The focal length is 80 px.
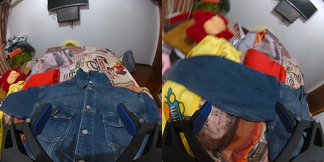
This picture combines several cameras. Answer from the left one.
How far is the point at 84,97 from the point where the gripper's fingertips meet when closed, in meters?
0.190

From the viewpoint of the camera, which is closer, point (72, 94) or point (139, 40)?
point (72, 94)

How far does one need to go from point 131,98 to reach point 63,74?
16.65 inches

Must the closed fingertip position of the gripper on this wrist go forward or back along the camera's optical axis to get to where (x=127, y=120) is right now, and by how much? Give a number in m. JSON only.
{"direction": "back", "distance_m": 0.057}

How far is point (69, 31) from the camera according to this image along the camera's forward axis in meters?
1.205

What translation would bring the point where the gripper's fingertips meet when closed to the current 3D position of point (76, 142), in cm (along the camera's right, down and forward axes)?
(-2.1, 12.1, 2.5)

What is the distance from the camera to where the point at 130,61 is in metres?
1.235

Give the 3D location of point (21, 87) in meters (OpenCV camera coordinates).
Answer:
(-0.429, 0.041, 0.427)

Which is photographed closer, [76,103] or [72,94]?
[76,103]

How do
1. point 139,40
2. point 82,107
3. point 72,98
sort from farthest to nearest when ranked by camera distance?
point 139,40
point 72,98
point 82,107

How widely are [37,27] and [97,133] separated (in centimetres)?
180.8

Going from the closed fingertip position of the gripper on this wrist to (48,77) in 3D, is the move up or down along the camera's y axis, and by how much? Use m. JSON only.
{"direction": "up", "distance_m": 0.058}

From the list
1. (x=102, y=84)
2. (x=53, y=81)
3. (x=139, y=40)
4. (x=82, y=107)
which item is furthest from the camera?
(x=139, y=40)

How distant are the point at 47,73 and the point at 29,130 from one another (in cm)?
47.1

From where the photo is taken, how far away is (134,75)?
1243 millimetres

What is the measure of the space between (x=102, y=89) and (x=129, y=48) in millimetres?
1539

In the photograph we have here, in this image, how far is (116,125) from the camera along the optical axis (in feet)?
0.668

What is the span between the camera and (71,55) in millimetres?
704

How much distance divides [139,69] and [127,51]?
1.815 ft

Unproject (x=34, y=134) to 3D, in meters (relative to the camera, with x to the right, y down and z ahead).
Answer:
(-0.046, 0.052, 0.051)

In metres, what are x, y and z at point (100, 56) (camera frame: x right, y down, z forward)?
(0.163, -0.214, 0.622)

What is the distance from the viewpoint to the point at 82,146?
0.139m

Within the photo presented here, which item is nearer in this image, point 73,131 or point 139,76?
point 73,131

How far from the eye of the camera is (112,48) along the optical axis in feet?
4.479

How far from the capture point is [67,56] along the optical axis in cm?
67.9

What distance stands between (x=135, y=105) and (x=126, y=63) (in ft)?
4.221

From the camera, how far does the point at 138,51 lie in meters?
1.305
